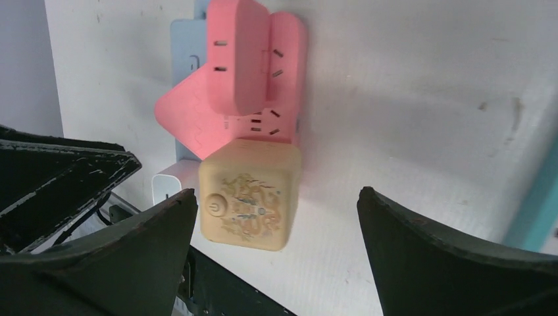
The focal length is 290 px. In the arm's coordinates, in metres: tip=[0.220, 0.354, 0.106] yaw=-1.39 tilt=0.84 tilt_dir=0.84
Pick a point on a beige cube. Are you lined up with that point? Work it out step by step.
Beige cube: at (250, 194)
Where the gripper would land if it went straight down: (292, 186)
Gap right in the image ≈ -0.021 m
Gap up in the image ≈ -0.005 m
Image right, in the arm's axes = (cos(yaw), sin(yaw)) = (cos(-1.39), sin(-1.39)) = (0.180, -0.984)
Image up, in the arm's axes = (-sin(yaw), cos(yaw)) = (0.984, 0.180)
Move = gap right · image right + gap up · image up = -0.021 · (0.180, -0.984) + (-0.005) · (0.984, 0.180) = (-0.009, 0.020) m
Target = tip + move = (0.220, 0.354) + (-0.009, 0.020) = (0.211, 0.374) m
Length of the move = √((-0.009)² + 0.020²) = 0.022 m
Lined up (within 0.02 m)? 0.022 ≥ 0.02, so no
